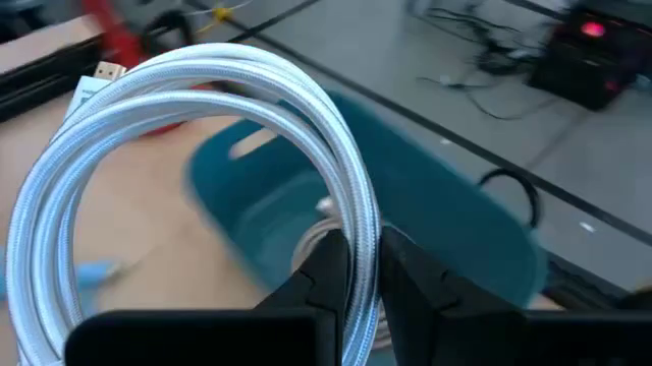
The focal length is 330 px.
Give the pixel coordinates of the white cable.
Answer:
[204, 112]

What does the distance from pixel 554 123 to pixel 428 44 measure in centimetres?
94.4

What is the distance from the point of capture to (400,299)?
2.99 inches

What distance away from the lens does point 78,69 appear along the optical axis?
0.49 metres

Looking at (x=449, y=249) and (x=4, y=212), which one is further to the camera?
(x=4, y=212)

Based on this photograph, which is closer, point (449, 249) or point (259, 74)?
point (259, 74)

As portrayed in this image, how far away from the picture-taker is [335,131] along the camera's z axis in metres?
0.10

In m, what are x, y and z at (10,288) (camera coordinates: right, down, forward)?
(-0.106, 0.035, 0.110)

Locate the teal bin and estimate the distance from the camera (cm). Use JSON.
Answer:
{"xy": [447, 224], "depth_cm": 31.4}

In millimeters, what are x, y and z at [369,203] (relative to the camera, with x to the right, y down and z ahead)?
(13, 6, 99)

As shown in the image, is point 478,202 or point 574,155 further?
point 574,155

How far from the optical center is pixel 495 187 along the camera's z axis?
1428 millimetres

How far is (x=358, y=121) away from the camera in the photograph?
334mm

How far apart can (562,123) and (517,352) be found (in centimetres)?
226.9

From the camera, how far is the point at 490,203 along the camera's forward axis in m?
0.28

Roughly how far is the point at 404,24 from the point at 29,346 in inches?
104.28

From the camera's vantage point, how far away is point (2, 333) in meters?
0.30

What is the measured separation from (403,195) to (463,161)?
55.80 inches

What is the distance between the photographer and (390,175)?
1.081 ft
